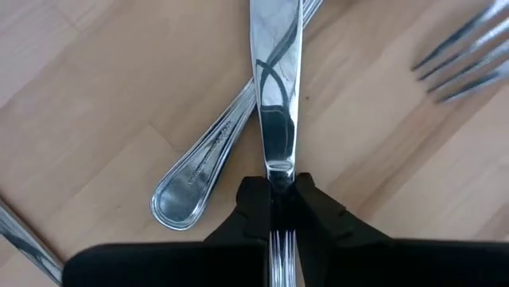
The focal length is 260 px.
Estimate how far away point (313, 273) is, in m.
0.07
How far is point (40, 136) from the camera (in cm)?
8.6
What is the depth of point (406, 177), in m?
0.09
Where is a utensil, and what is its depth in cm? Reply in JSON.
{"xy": [17, 232], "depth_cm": 8.8}
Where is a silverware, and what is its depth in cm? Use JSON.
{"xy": [453, 86], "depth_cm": 8.8}
